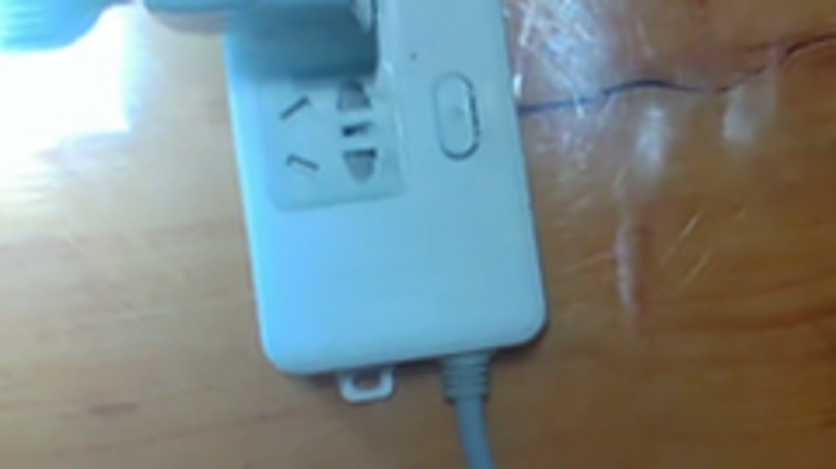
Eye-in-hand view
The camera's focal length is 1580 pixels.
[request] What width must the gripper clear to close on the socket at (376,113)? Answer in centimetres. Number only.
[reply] 3.2
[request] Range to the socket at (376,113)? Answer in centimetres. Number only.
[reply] 39.1
